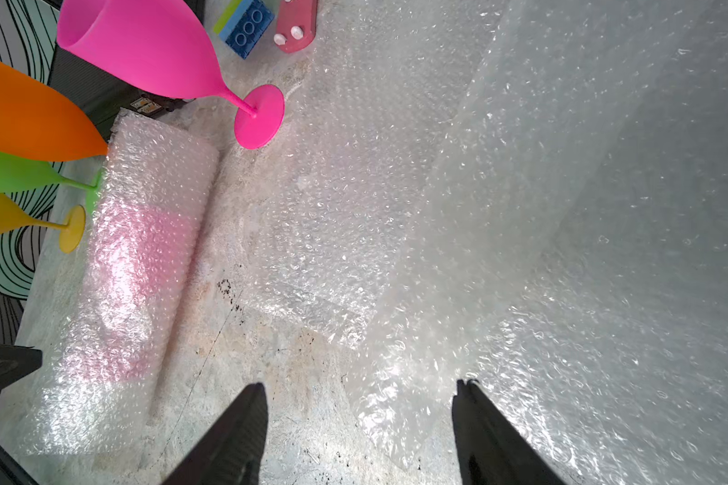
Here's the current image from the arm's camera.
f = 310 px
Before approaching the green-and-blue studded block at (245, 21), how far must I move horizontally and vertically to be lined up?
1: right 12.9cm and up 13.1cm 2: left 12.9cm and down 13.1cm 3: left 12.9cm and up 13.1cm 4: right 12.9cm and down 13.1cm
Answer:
3
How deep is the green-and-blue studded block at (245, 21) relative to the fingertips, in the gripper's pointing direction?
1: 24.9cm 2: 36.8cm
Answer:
2
